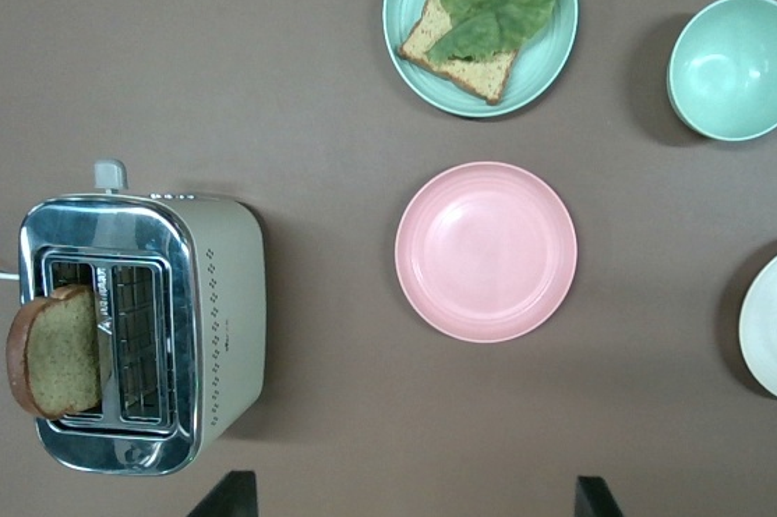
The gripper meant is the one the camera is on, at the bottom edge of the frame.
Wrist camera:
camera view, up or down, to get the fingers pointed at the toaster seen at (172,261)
up
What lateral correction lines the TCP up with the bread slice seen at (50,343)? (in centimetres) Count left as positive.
31.3
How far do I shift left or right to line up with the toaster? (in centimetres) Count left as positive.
22.0
